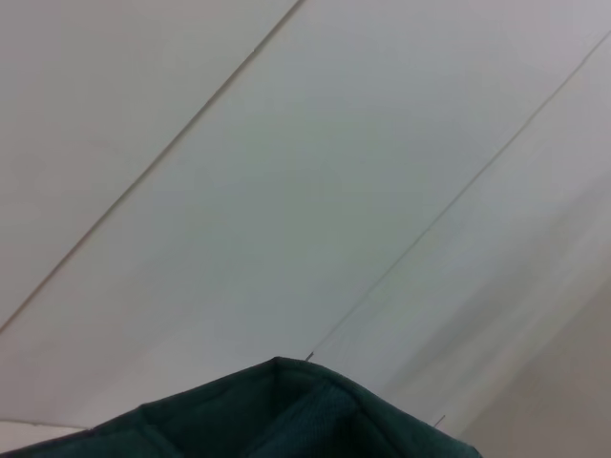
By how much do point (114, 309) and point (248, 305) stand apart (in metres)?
0.141

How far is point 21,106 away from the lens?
11.68 inches

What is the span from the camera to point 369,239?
1.979ft

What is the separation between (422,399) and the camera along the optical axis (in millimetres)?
1132

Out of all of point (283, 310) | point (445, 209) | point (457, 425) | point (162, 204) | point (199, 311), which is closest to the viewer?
point (162, 204)

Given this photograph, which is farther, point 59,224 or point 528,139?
point 528,139

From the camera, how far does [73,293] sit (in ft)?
1.302

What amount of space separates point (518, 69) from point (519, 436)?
1.317 m

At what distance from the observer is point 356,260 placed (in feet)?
2.014

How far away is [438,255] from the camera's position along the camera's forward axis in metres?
0.741

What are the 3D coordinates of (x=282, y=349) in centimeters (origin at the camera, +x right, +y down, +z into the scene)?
(-1.9, 13.0, 63.7)

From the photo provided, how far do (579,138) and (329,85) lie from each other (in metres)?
0.515

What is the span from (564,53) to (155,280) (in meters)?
0.479

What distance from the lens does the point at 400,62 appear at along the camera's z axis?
0.453m

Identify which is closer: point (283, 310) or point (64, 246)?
point (64, 246)

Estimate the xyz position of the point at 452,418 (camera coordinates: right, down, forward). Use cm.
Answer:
(37.5, 45.7, 143.0)

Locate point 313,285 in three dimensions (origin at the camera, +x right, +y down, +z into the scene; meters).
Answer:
(0.015, 0.055, 0.591)

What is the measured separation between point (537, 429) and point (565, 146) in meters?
1.083

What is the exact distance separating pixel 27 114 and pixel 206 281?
0.699 ft

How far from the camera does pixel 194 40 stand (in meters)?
0.332

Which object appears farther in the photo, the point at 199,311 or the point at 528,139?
the point at 528,139

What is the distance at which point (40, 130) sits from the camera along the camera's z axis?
0.310 m

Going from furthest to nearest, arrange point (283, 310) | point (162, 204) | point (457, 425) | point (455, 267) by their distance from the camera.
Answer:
point (457, 425) > point (455, 267) > point (283, 310) > point (162, 204)
